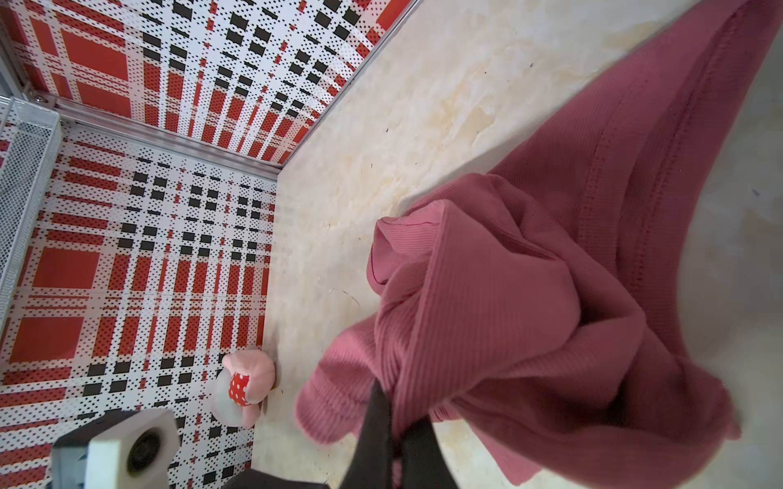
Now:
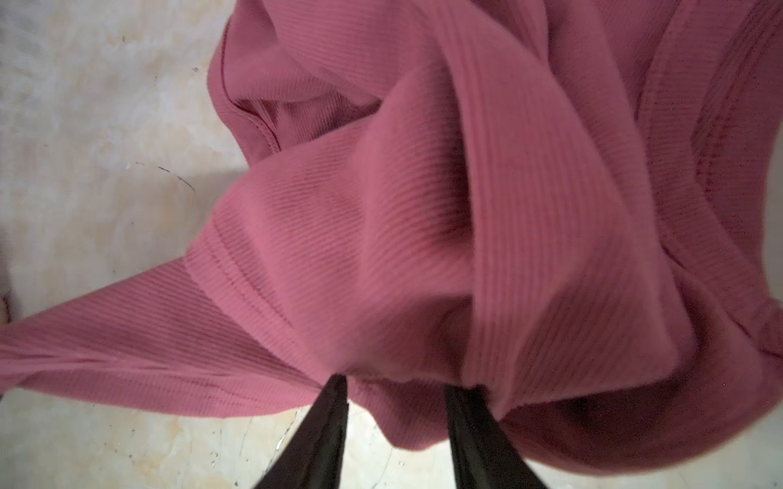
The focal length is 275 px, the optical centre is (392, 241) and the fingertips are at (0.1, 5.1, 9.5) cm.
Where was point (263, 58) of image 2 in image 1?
[389, 258]
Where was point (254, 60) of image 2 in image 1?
[385, 260]
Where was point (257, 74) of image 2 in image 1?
[387, 265]
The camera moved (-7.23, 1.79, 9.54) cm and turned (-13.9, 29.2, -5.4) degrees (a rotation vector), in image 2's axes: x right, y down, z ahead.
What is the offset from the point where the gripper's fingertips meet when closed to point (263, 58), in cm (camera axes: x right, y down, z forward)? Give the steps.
Same point in image 1: (389, 258)
Lens distortion: small, but non-square pixels can throw off triangulation
Depth ≈ 12.9 cm
Right of the camera ≈ -6.1 cm
Down from the camera ≈ -8.0 cm
From the fingertips = (right, down, depth) − fingertips = (-6.1, -8.0, 12.9) − (0.1, 5.1, 9.5) = (-6.2, -13.1, 3.4) cm
Is that point where the fingertips would close? no
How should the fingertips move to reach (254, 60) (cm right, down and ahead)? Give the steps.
Same point in image 1: (385, 260)
Lens distortion: small, but non-square pixels can throw off triangulation
Depth ≈ 13.2 cm
Right of the camera ≈ -6.7 cm
Down from the camera ≈ -8.1 cm
From the fingertips = (right, down, depth) − fingertips = (-6.7, -8.1, 13.2) − (0.1, 5.1, 9.5) = (-6.8, -13.2, 3.7) cm
Is that point where the fingertips would close? no
